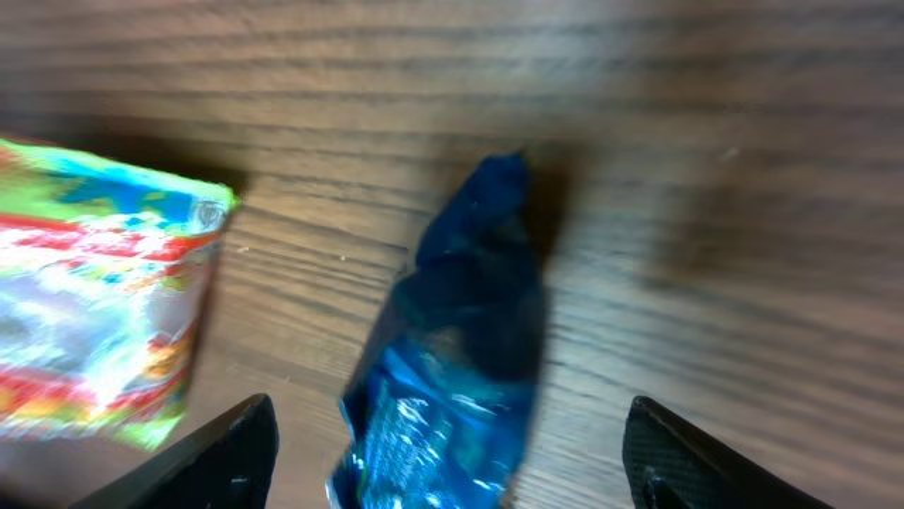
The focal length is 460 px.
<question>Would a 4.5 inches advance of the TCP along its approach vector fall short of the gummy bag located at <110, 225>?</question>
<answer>nope</answer>
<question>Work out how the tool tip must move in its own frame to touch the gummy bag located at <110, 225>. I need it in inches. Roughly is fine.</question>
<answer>The hand-frame displacement from the fingertips to the gummy bag located at <110, 225> is 4 inches to the left, 1 inch up and 2 inches forward.</answer>
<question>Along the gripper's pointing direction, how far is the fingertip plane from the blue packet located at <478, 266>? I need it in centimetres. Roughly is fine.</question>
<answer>The blue packet located at <478, 266>: 2 centimetres.</answer>
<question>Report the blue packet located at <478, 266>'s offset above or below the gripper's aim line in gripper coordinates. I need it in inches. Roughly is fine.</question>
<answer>The up/down offset of the blue packet located at <478, 266> from the tool axis, in the gripper's frame, is 1 inch up.</answer>
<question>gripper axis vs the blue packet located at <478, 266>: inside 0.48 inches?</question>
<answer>nope</answer>
